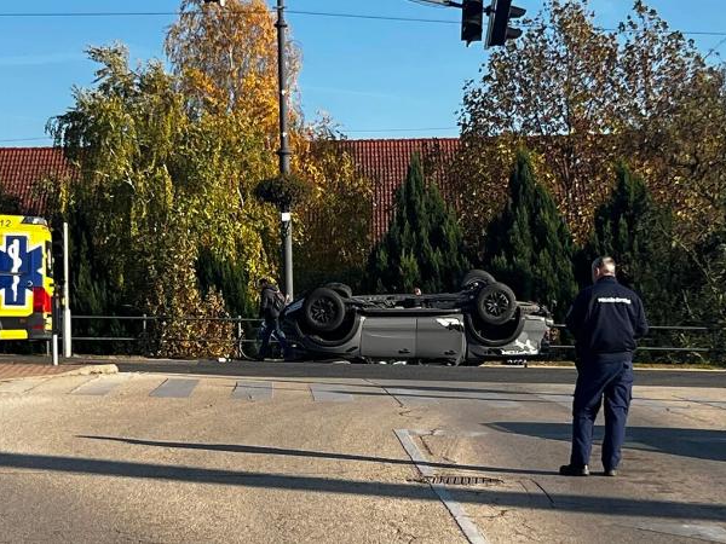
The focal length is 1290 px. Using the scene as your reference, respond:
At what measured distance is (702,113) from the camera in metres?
35.5

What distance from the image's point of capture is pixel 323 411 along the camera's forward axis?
1460cm

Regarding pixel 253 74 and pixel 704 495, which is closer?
pixel 704 495

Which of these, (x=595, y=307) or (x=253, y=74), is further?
(x=253, y=74)

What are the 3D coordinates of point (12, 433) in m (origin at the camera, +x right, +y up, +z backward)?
(-3.30, -1.52, -12.10)

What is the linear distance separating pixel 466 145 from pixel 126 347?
1204 centimetres

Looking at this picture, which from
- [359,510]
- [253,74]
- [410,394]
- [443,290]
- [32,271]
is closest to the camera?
[359,510]

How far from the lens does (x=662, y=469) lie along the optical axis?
35.3 feet

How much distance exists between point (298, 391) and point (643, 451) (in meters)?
6.49

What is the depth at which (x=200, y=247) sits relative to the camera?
34638 millimetres

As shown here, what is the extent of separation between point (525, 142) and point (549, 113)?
3.50ft

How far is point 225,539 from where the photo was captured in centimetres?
771

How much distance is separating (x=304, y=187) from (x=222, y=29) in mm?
17378

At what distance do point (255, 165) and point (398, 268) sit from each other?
20.6ft

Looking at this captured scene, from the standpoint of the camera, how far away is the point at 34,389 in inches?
653

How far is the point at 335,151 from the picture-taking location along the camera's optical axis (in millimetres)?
41965

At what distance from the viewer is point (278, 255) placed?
3777 cm

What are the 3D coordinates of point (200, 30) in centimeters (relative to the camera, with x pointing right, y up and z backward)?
(-578, 857, -4569)

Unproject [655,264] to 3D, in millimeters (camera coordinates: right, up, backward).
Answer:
(7410, 199, -32688)

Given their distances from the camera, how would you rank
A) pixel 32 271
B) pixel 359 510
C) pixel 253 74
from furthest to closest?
1. pixel 253 74
2. pixel 32 271
3. pixel 359 510

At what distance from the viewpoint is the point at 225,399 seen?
15.9 m

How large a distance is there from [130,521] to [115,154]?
27369mm

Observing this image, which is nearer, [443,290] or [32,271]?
[32,271]
